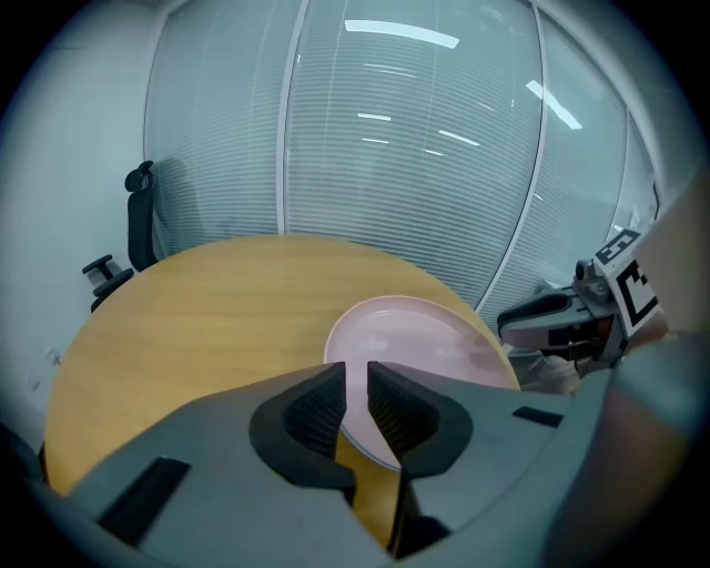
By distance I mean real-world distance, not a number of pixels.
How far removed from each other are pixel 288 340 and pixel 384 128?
769mm

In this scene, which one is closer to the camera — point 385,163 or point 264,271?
point 264,271

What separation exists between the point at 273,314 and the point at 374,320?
18.4 cm

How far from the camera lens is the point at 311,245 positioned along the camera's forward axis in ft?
1.963

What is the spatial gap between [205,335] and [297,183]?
26.26 inches

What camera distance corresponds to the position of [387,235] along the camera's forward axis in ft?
2.402

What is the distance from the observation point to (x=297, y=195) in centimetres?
66.7

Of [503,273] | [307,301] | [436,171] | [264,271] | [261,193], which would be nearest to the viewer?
[307,301]

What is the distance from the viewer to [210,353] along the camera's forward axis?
7.77 inches

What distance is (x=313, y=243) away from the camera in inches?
24.37

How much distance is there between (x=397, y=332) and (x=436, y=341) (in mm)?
70

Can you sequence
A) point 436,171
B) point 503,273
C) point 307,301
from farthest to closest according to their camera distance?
point 503,273 > point 436,171 > point 307,301

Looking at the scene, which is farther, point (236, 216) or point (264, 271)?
point (236, 216)

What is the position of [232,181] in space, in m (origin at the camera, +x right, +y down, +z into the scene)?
(-0.599, -0.494, 0.629)

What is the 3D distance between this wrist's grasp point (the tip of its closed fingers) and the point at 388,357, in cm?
14.6

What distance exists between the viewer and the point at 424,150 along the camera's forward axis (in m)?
0.538

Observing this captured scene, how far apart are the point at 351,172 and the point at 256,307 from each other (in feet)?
2.010

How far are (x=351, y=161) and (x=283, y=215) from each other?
0.373m

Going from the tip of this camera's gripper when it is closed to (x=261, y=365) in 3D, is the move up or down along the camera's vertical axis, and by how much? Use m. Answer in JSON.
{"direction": "down", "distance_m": 0.062}

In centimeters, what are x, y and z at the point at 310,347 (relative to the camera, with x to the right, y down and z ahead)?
(-7.1, 9.9, 24.3)

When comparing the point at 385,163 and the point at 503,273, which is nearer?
the point at 385,163

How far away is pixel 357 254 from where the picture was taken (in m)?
0.575

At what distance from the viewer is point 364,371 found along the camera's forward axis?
0.659 ft

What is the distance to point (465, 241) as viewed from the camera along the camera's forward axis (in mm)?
713

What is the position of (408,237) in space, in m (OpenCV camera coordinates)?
(0.237, -0.207, 0.729)

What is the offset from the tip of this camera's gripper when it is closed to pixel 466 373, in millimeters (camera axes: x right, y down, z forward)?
(160, 85, 103)

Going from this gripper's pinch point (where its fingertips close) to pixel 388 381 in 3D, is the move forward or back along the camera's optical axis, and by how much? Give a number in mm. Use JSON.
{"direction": "back", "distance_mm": 31}
